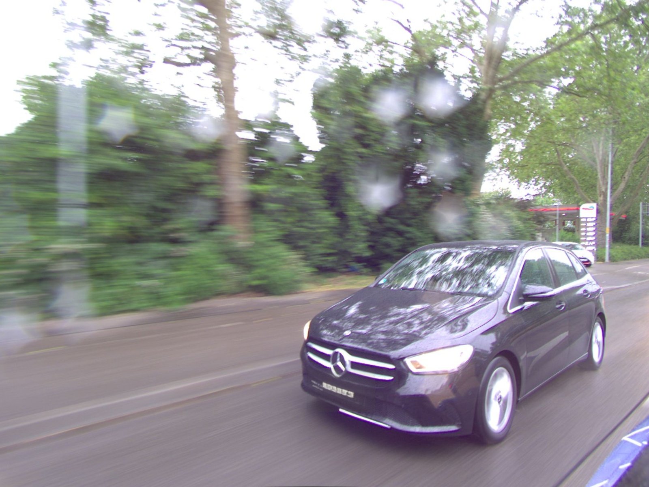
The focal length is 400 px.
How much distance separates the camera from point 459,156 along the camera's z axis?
14.4 meters

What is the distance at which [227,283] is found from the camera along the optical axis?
8839mm

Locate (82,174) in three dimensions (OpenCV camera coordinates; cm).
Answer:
(-419, -115, 686)

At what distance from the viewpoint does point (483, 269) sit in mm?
5949

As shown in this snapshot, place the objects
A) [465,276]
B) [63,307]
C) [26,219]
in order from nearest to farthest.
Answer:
[465,276]
[26,219]
[63,307]

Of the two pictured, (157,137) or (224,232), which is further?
(224,232)

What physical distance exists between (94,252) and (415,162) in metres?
11.1

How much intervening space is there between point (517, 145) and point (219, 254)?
32.4 meters

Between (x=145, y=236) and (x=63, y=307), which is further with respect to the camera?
(x=145, y=236)

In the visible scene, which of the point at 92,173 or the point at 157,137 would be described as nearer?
the point at 92,173

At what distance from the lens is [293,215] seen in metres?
11.4

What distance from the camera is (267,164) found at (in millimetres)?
9916

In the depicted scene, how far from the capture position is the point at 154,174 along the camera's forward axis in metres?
8.54

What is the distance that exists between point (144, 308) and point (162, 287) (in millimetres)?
508

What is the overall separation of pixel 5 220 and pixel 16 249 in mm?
521

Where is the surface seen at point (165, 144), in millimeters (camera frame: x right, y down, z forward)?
(-3470, -2083, 8687)

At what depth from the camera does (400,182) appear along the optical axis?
14896 millimetres

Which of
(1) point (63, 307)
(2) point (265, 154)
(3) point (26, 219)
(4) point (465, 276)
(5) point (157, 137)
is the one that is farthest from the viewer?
(2) point (265, 154)

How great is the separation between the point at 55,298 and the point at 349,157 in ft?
26.8

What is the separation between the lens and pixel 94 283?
7029 millimetres

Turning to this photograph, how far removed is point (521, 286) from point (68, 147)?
7.03m

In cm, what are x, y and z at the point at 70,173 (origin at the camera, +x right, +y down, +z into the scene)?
(-428, -114, 666)

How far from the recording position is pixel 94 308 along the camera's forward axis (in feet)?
21.9
